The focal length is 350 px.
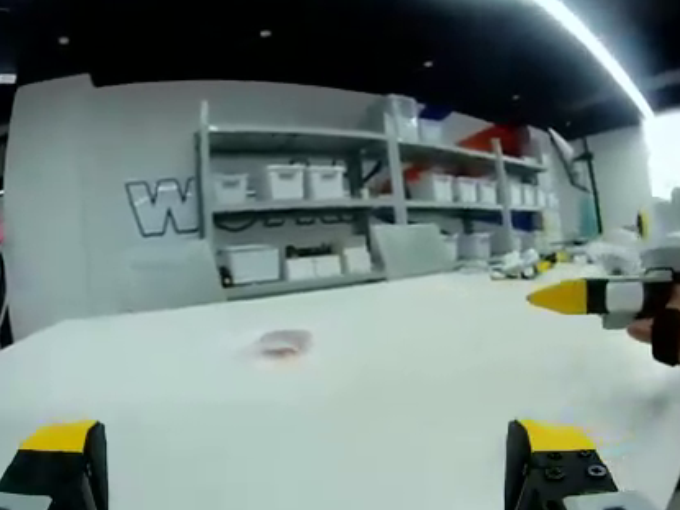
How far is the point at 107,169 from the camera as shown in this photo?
2765 millimetres

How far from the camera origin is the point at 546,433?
85 mm

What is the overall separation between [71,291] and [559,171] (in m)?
7.091

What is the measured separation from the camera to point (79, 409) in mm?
258

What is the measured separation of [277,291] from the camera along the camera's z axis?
2.987 metres

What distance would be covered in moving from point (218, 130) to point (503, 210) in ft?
11.770

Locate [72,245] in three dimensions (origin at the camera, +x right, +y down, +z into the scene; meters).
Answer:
(-2.428, -0.133, 2.496)

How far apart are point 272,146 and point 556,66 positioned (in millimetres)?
3940

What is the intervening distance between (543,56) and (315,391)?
191.84 inches

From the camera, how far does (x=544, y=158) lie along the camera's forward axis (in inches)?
199.70

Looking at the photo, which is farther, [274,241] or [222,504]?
[274,241]

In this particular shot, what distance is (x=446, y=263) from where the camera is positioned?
193.3 centimetres

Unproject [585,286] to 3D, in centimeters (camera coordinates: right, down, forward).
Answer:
(18.4, 1.9, 21.0)

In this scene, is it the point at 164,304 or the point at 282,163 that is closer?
the point at 164,304

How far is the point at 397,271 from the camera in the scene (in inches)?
66.12

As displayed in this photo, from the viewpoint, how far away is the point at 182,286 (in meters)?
1.479

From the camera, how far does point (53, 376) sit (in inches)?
13.63

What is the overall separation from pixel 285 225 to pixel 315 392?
329.0 cm

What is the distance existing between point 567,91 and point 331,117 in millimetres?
3708

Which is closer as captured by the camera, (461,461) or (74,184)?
(461,461)

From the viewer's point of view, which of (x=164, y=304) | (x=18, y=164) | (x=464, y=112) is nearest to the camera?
(x=164, y=304)

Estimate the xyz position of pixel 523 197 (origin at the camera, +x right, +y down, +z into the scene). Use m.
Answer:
(2.731, -0.874, 4.598)

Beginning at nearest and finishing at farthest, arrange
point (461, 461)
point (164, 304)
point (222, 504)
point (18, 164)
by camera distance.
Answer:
point (222, 504) < point (461, 461) < point (164, 304) < point (18, 164)
